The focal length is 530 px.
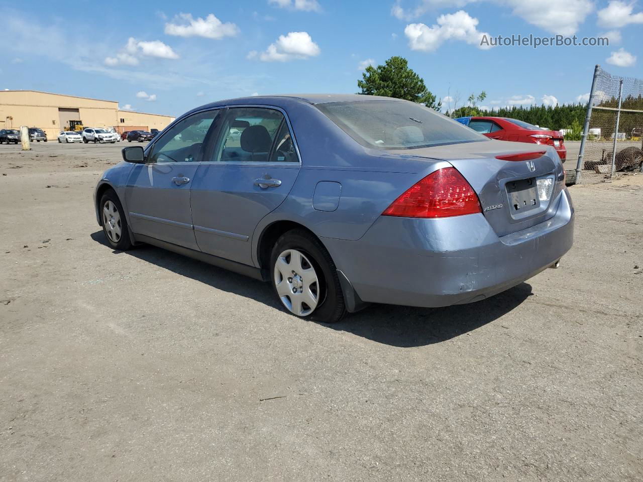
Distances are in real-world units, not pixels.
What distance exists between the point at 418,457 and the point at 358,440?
10.9 inches

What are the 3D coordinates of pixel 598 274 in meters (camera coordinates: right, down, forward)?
(2.44, 0.30, 4.64)

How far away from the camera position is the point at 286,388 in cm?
284

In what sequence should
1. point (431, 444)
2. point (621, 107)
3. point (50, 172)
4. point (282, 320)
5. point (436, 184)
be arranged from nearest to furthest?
point (431, 444), point (436, 184), point (282, 320), point (621, 107), point (50, 172)

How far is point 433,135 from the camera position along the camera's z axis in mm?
3838

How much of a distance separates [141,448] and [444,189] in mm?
1998

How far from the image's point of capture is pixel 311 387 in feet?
9.36

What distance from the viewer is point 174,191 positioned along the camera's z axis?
4.75m

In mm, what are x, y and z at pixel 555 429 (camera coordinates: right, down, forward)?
(1063, 857, 2398)

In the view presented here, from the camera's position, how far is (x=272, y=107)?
407 centimetres

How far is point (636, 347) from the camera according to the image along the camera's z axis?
10.5ft

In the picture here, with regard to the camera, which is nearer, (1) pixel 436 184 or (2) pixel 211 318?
(1) pixel 436 184

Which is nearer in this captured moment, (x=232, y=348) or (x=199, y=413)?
(x=199, y=413)

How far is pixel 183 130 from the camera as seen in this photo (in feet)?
16.3

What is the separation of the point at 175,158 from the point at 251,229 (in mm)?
1467

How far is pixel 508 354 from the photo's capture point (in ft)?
10.4

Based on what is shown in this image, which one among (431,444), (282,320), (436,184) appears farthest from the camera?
(282,320)

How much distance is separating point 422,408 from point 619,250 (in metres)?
3.93

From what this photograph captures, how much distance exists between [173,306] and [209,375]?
1.28 meters

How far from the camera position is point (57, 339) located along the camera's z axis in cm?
356

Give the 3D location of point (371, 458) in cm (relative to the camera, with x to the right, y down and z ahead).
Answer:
(22, 93, 225)

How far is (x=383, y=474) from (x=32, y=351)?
2.45 metres

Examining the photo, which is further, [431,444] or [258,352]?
[258,352]
